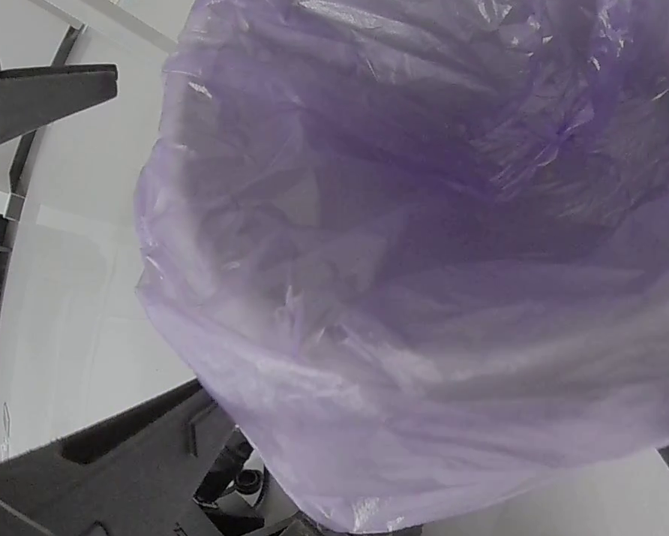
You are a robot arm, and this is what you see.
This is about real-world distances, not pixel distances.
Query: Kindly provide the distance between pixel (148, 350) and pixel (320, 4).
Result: Roughly 0.615 m.
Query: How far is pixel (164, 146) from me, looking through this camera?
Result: Roughly 0.101 m.
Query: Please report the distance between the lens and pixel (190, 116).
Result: Roughly 0.108 m.
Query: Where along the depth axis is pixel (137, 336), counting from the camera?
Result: Roughly 0.653 m.
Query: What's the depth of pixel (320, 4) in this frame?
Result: Roughly 0.134 m.
